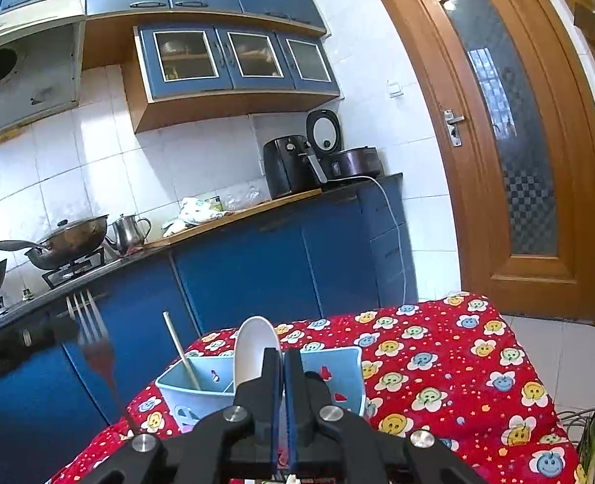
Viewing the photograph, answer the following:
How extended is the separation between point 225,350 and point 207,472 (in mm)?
482

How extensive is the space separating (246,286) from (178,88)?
0.797 m

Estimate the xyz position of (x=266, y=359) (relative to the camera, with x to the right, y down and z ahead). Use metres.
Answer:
(-0.012, 0.045, 0.107)

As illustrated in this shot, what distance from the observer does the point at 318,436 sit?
0.068 metres

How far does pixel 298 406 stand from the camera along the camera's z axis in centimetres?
7.7

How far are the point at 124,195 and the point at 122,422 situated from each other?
102.5cm

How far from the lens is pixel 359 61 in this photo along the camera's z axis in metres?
1.413

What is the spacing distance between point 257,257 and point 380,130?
105.2 cm

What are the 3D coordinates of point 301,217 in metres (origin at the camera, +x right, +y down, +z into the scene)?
(0.016, -0.088, 1.063)

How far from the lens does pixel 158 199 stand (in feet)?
3.938

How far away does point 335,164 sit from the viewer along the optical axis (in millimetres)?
1476

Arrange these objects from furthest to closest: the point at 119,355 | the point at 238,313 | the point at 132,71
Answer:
the point at 132,71 > the point at 238,313 > the point at 119,355

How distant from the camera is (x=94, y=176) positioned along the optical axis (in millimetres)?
1013

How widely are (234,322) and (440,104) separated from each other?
1308 millimetres

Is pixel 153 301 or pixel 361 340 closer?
pixel 361 340

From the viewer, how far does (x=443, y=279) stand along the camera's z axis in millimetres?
1481

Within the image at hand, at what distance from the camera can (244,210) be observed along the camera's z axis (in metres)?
0.890

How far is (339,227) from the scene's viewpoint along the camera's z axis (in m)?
1.195

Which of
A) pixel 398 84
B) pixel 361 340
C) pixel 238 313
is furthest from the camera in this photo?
pixel 398 84

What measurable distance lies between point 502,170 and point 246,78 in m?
1.199

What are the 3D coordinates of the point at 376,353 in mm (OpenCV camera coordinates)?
(110, 149, 372)

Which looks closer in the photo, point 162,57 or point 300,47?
point 162,57
